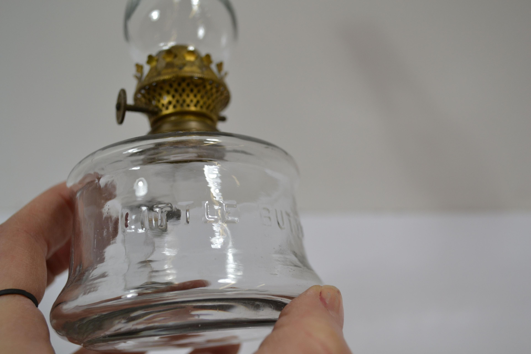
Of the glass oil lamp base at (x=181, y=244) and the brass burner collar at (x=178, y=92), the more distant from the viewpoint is the brass burner collar.
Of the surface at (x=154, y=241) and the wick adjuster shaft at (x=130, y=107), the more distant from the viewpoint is the wick adjuster shaft at (x=130, y=107).
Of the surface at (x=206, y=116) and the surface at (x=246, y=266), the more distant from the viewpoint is the surface at (x=206, y=116).
